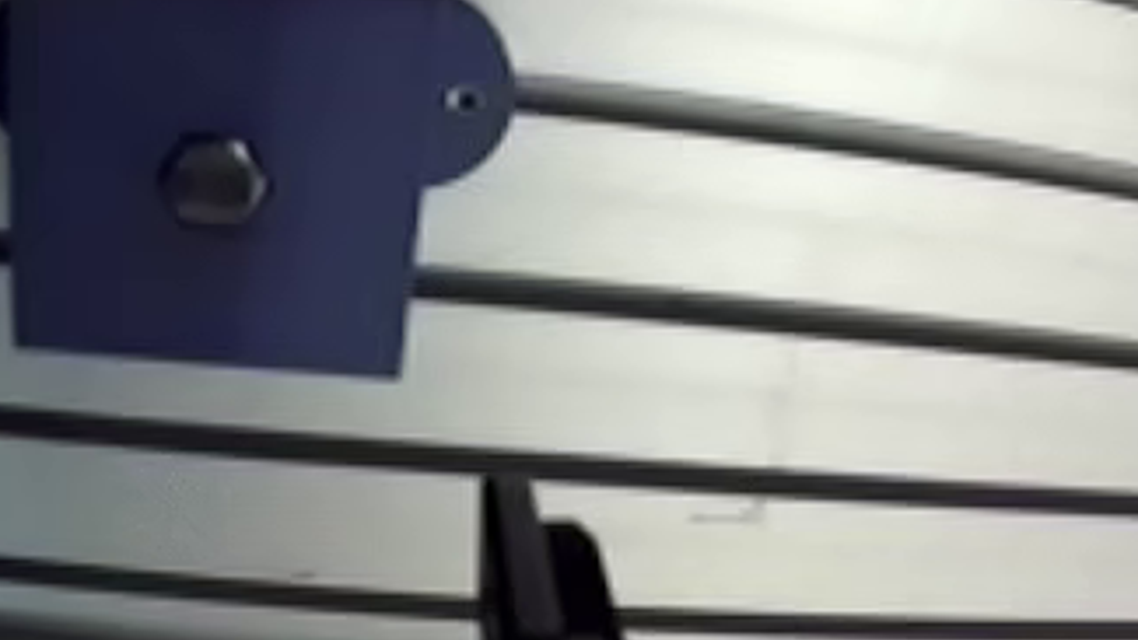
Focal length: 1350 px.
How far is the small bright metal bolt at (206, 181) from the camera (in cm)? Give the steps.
Real size ≈ 1.9 cm
Edge pixels: (162, 181), (267, 181)
Size in the image = 267 − 162 = 105 px
Distance from the camera = focal length × real size ÷ size in the image = 1350 × 1.9 ÷ 105 = 24.4 cm
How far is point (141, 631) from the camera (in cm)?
37.8
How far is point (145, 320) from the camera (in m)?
0.248
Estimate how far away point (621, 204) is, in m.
0.313
